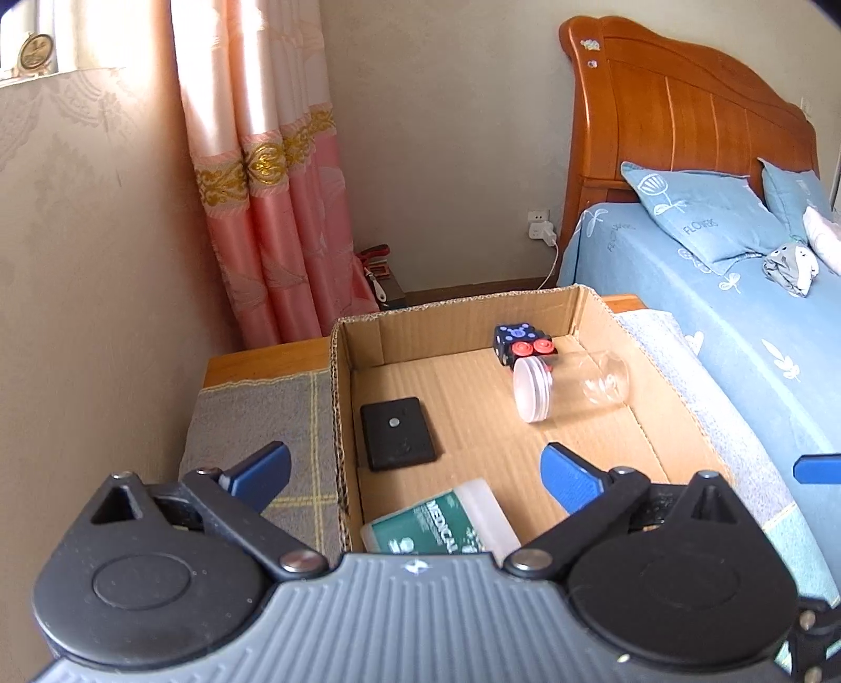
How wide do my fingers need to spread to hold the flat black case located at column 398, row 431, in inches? That'd be about 2.1 inches.
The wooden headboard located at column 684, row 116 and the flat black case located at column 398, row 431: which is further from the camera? The wooden headboard is the farther one.
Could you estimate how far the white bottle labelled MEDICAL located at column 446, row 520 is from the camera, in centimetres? 21.4 centimetres, roughly.
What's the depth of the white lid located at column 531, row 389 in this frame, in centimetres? The camera is 30.0 centimetres from the white lid located at column 531, row 389.
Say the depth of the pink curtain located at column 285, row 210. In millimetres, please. 450 millimetres.
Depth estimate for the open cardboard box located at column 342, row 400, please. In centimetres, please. About 29.1 centimetres.
